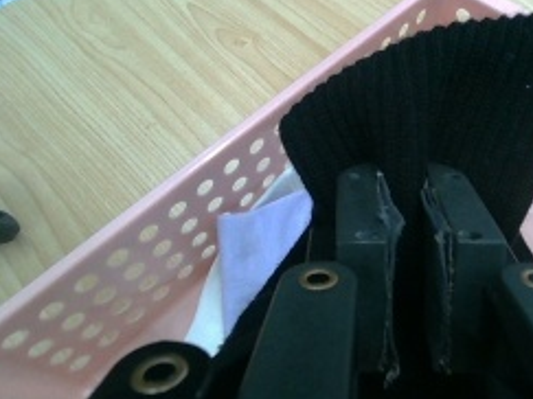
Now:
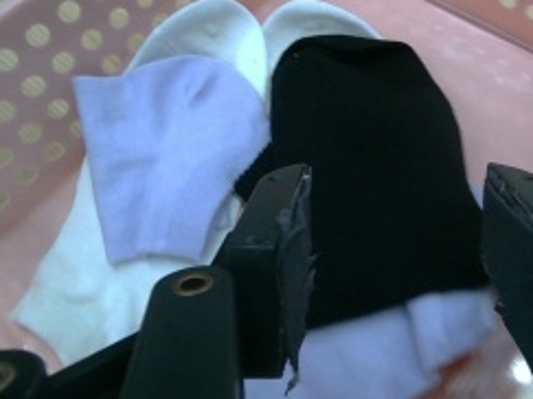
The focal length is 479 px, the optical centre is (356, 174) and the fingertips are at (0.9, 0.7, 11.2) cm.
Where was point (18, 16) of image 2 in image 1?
[195, 175]
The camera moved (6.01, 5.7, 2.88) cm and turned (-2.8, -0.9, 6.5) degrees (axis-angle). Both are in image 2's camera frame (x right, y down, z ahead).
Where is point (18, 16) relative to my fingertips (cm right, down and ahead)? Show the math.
Match in image 1: (195, 175)
Lens distortion: small
Without the rotation = (195, 175) rotated by (2.8, 0.9, -6.5) degrees = (203, 169)
Parallax in x = 203 − 18 = 185 px
Pixels from centre = 203 − 356 = -153 px
Depth = (focal length × move right − pixels from centre × move ahead) / parallax = (479 × 6.01 − (-153) × 2.88) / 185 = (2878.79 − (-440.64)) / 185 = 3319.43 / 185 = 17.9 cm
Right of the camera ≈ -12.8 cm
Down from the camera ≈ -6.0 cm
From the fingertips = (right, down, depth) − fingertips = (-12.8, -6.0, 17.9) − (0.9, 0.7, 11.2) = (-13.7, -6.7, 6.7) cm
Would closing now pinch that exact spot? no
